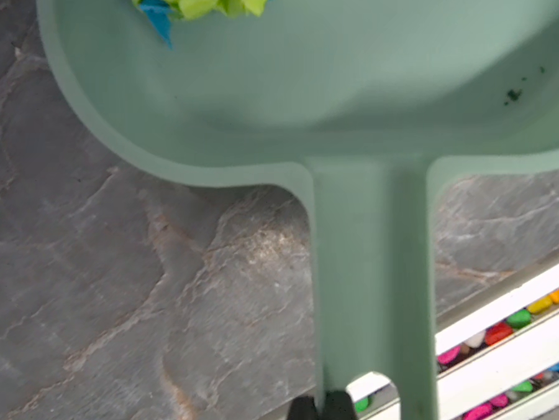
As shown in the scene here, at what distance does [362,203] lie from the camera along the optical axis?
9.6cm

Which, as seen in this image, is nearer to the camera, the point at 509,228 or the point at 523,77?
the point at 523,77

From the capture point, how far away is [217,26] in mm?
117

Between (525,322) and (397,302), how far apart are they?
0.10 metres

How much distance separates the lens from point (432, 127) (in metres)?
0.12

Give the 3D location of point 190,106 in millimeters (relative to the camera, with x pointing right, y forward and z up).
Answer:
(-25, 122, 28)

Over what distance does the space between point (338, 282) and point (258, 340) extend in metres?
0.07

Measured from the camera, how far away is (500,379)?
16.7cm

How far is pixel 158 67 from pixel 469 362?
0.15 m

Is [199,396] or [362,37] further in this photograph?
[199,396]

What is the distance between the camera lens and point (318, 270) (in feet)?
0.32

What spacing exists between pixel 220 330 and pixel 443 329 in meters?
0.08

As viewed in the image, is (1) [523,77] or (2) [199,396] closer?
(1) [523,77]

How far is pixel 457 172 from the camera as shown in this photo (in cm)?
8.6

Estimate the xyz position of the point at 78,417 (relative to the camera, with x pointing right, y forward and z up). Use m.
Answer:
(-0.080, 0.180, -0.077)

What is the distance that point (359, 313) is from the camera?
3.83 inches

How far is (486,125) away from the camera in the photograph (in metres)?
0.12

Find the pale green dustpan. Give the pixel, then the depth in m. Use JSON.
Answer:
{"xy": [417, 8], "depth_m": 0.112}
